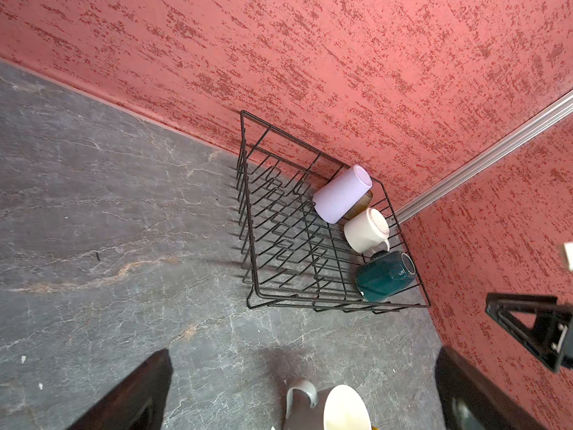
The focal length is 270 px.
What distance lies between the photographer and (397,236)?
3.032 ft

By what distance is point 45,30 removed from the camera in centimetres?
40.6

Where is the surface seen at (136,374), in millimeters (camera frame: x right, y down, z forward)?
(-45, 45, 84)

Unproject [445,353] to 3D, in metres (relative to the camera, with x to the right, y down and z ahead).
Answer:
(0.053, 0.043, 0.087)

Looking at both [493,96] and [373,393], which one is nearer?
[373,393]

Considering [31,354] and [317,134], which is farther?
[317,134]

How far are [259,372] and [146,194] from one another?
306mm

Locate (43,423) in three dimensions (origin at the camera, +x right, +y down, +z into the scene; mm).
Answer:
(-220, 177, 262)

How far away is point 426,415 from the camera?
1.860 ft

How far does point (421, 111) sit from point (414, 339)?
1.756 ft

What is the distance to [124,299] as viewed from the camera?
34.7 centimetres

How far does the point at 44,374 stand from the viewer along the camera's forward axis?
0.277 meters

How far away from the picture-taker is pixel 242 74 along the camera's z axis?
0.490m

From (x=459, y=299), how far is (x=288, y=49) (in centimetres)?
80.1

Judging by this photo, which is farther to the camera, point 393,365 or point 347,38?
point 393,365

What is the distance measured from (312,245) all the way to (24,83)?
0.539 meters

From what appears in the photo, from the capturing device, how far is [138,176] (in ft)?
1.447

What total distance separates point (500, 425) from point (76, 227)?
0.431 meters

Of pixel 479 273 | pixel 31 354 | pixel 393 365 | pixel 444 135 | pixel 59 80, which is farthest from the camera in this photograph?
pixel 479 273

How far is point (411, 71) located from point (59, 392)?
2.259ft

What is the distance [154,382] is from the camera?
0.288 ft

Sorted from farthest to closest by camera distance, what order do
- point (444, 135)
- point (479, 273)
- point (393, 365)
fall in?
point (479, 273) > point (444, 135) > point (393, 365)

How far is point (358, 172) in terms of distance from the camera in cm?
59.4
